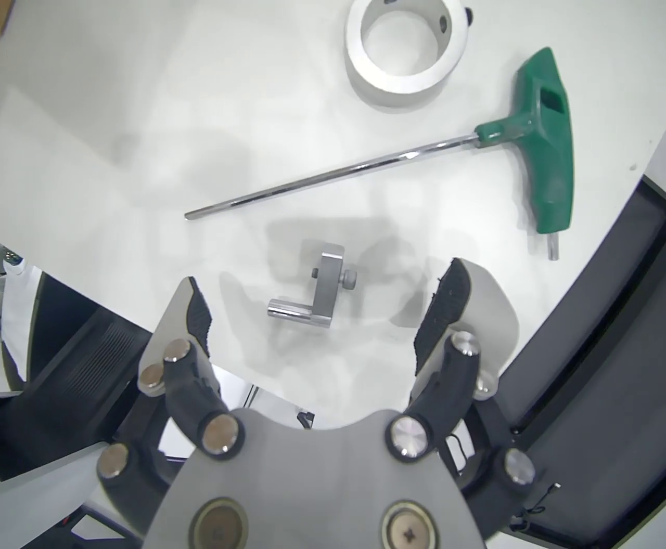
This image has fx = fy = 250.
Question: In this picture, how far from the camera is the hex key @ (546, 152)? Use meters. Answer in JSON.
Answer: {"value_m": 0.100}

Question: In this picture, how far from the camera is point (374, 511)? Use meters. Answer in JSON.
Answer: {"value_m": 0.046}

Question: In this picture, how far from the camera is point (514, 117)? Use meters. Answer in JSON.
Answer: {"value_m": 0.100}

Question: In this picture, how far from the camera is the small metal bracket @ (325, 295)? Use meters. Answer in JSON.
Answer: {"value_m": 0.131}

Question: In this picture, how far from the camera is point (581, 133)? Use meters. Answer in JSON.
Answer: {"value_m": 0.106}

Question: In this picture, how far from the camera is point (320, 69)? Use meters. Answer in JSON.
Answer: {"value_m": 0.114}

